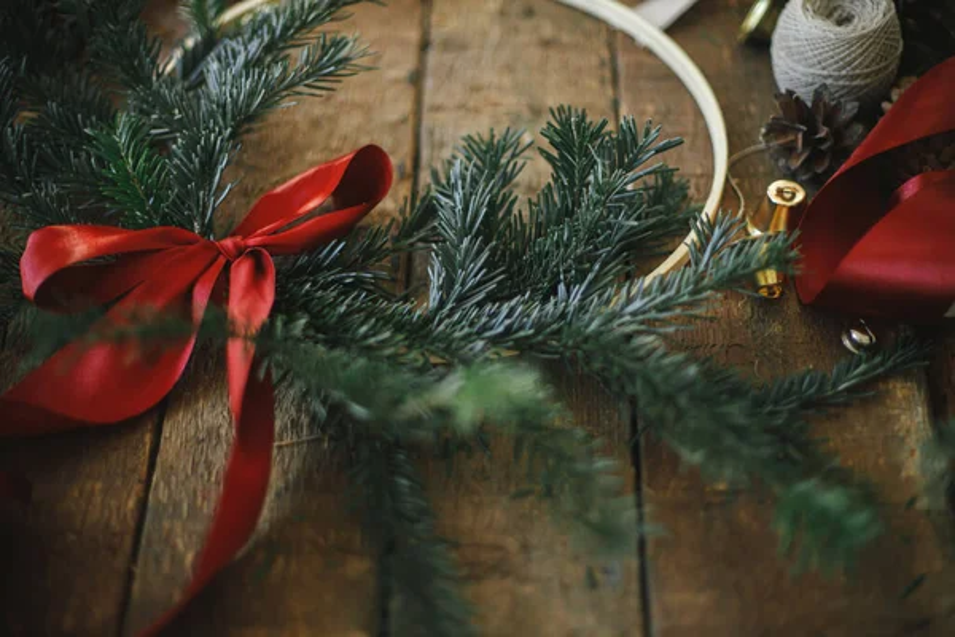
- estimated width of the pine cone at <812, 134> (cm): 4.5
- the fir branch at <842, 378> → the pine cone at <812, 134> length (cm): 14.1
